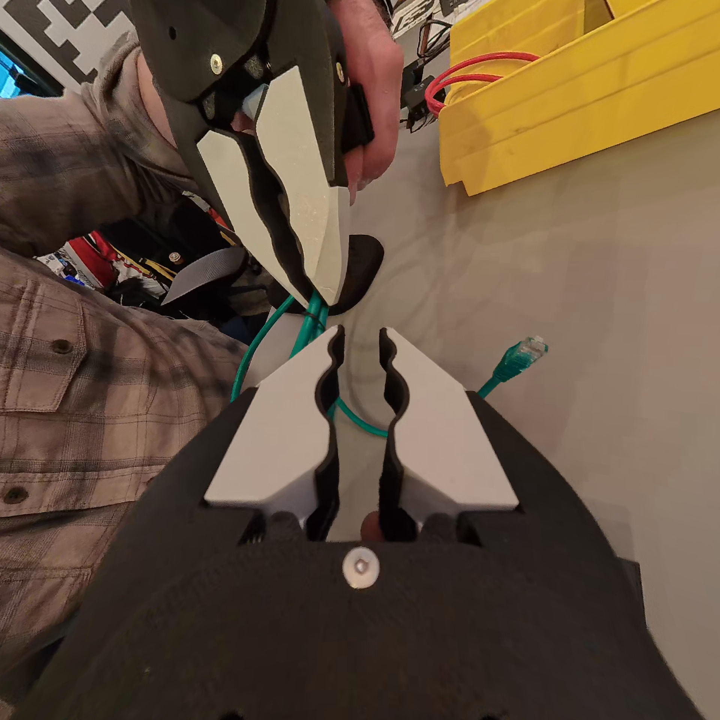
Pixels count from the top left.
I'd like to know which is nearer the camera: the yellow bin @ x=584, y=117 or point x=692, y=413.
Between the yellow bin @ x=584, y=117 and point x=692, y=413, the one that comes first in depth is point x=692, y=413.

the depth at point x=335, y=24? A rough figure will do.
The camera sees point x=335, y=24 at a depth of 11 centimeters.

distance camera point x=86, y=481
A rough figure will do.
From where the picture was taken, point x=86, y=481 is about 26 centimeters away.

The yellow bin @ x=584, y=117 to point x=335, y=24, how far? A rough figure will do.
The real-world distance between the yellow bin @ x=584, y=117 and point x=335, y=24 is approximately 28 centimeters.

